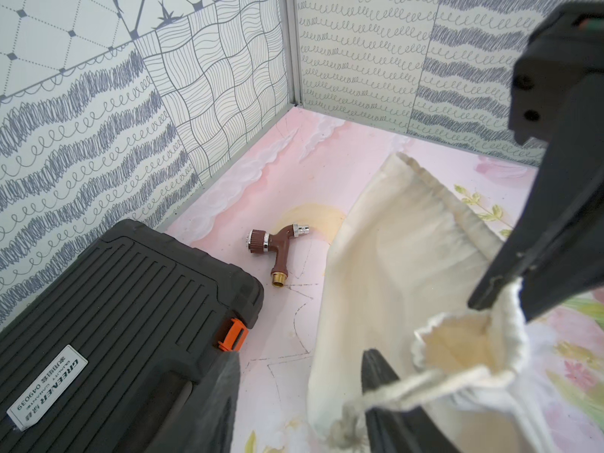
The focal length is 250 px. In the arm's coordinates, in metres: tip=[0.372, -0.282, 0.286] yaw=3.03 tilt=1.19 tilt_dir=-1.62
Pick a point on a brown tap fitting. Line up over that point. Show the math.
Brown tap fitting: pixel (281, 247)
Going straight down, the gripper lands at: (331, 426)
Error right in the image ≈ -0.065 m
Error up in the image ≈ 0.225 m
Image right, in the arm's axes = (cos(yaw), sin(yaw)) = (cos(3.03), sin(3.03)) = (-0.994, 0.111)
Image up, in the arm's axes = (-sin(yaw), cos(yaw)) = (-0.111, -0.994)
Move = error right × image right + error up × image up = -0.065 × (-0.994, 0.111) + 0.225 × (-0.111, -0.994) = (0.040, -0.231) m
New position = tip + move = (0.372, -0.282) + (0.040, -0.231) = (0.412, -0.513) m
Distance to move = √(0.040² + (-0.231)²) = 0.234 m
Lined up before moving (within 0.02 m)? 0.234 ≥ 0.02, so no
